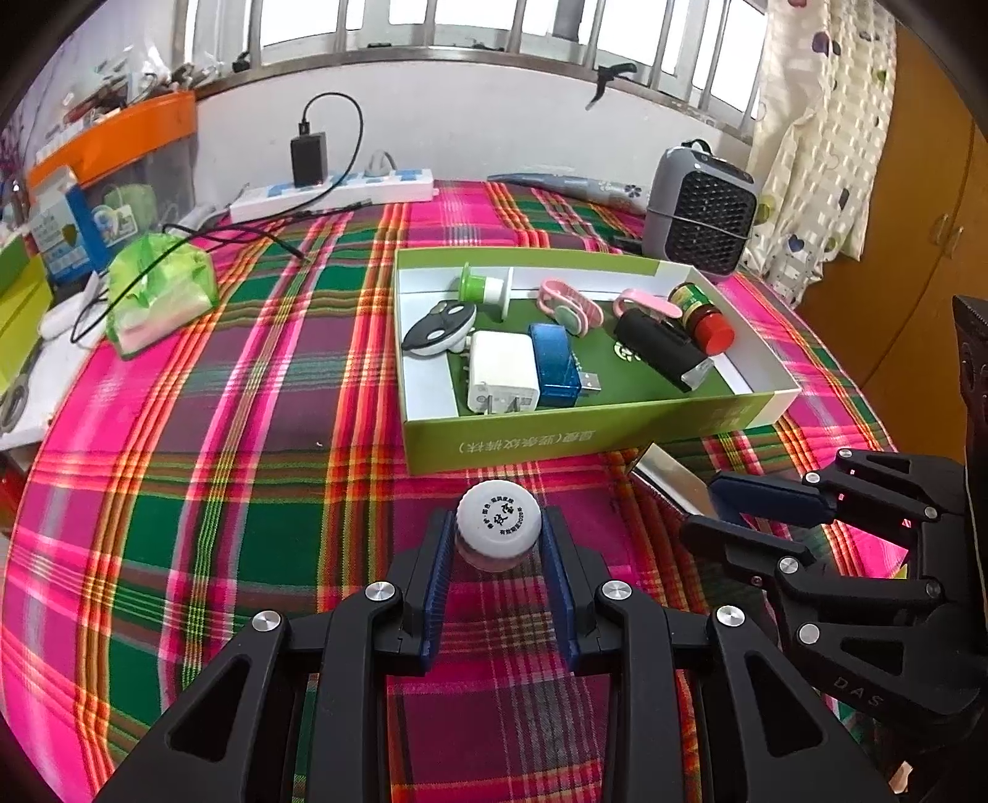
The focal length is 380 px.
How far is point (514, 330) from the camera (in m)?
0.229
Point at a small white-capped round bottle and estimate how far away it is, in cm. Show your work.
Location: (499, 519)
Endpoints: (497, 571), (499, 480)
Apparent span = √((499 - 497)² + (571 - 480)²) = 91 px
Physical span ≈ 2.9 cm
Distance from the camera = focal length × physical span / apparent span = 380 × 2.9 / 91 = 12.1 cm
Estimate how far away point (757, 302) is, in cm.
34.2
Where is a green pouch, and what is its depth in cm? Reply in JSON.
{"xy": [176, 291], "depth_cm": 18.6}
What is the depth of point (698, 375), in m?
0.203
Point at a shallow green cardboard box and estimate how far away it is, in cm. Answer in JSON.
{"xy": [454, 441], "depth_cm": 14.5}
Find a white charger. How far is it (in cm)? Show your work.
Location: (502, 358)
Endpoints: (468, 371), (537, 373)
Apparent span = √((537 - 468)² + (373 - 371)²) = 69 px
Physical span ≈ 3.2 cm
Distance from the camera = focal length × physical span / apparent span = 380 × 3.2 / 69 = 17.6 cm
